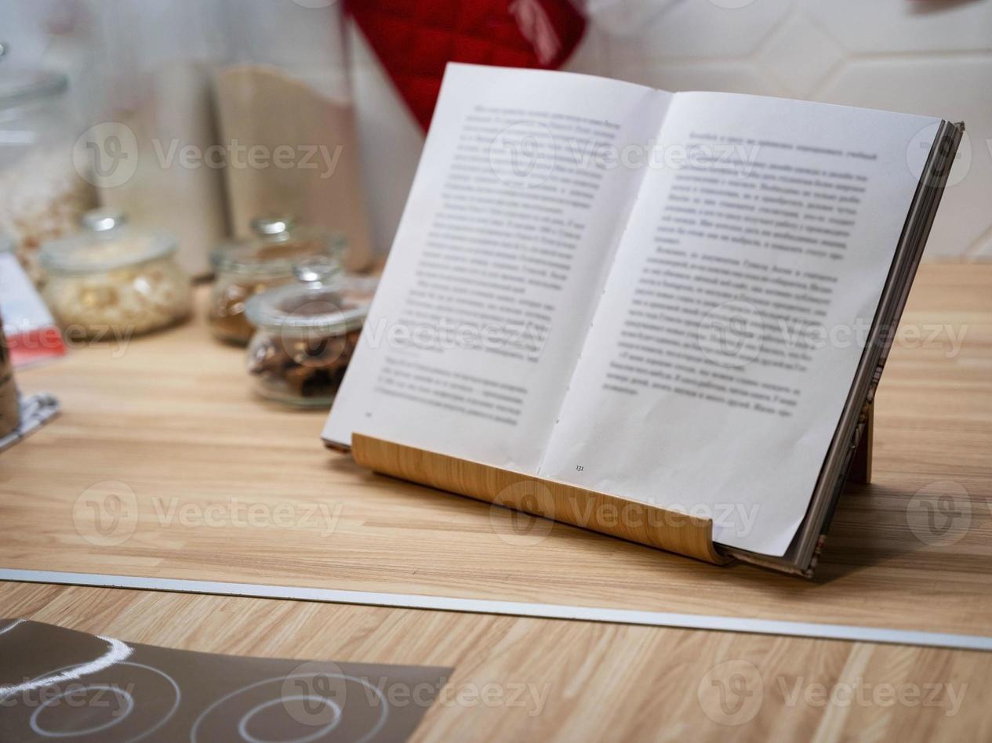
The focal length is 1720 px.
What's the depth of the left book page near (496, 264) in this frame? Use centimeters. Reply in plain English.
The image puts the left book page near (496, 264) at a depth of 84.3cm.

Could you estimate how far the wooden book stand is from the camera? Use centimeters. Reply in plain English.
The scene depth at the wooden book stand is 78.5cm.

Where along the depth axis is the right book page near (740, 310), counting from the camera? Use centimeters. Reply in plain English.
The range from the camera to the right book page near (740, 310) is 76.6cm.

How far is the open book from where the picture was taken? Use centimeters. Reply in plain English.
The distance from the camera to the open book is 78.8cm.

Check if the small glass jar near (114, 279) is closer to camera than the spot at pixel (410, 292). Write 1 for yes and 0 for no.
0

